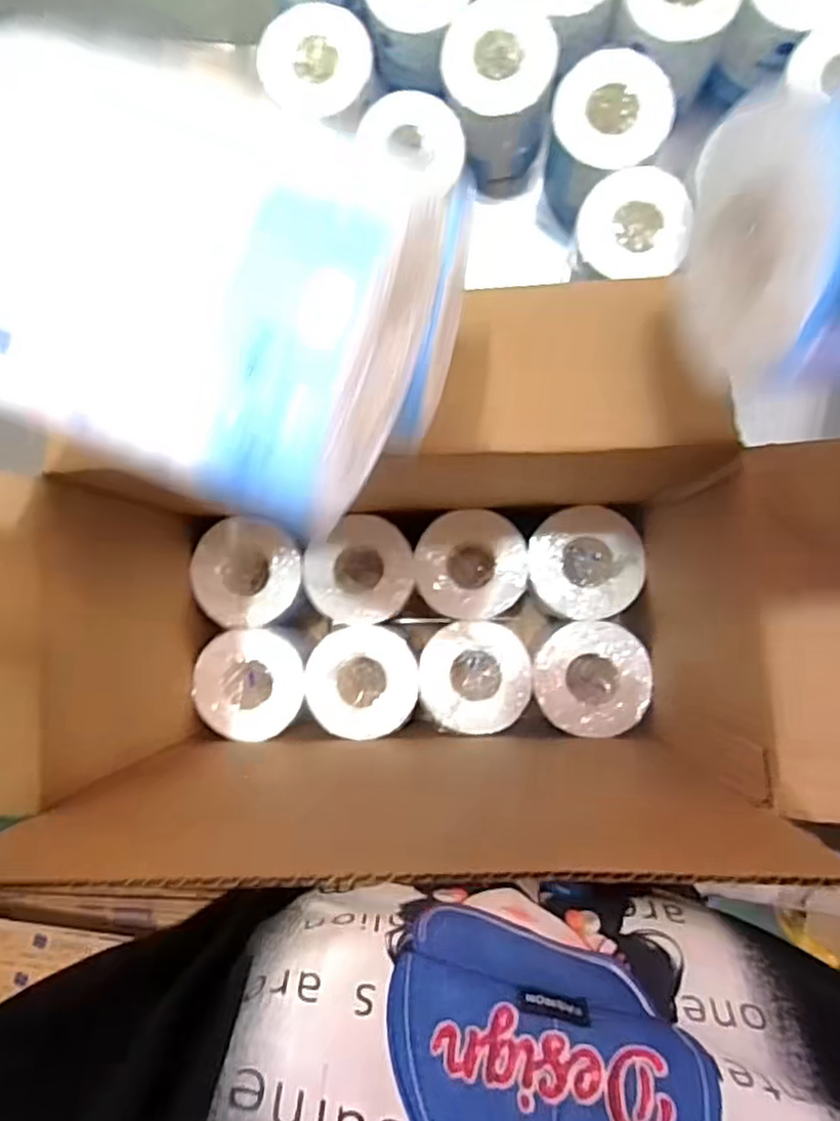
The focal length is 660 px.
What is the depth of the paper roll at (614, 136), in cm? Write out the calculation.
Edges: (544, 193), (669, 79)
True span ≈ 15.8 cm
Span in pixels = √((669 − 544)² + (193 − 79)²) = 169 px
Depth = focal length × true span / span in pixels = 660 × 15.8 / 169 = 61.7 cm
